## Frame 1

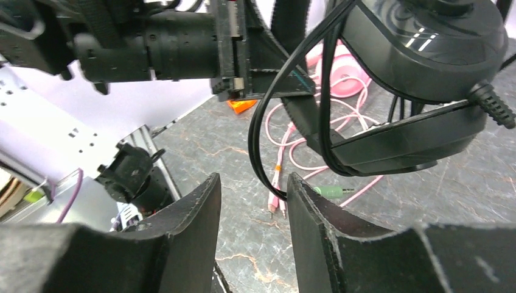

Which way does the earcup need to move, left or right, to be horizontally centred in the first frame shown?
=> Left
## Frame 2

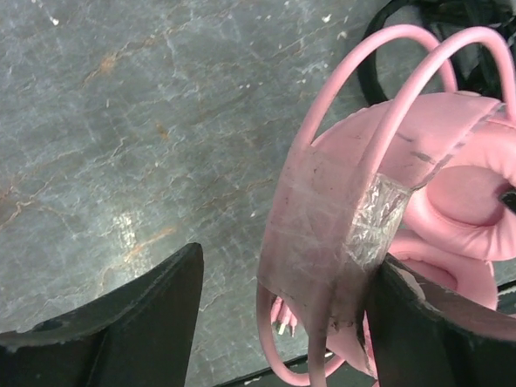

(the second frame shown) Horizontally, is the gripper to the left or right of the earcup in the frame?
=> Left
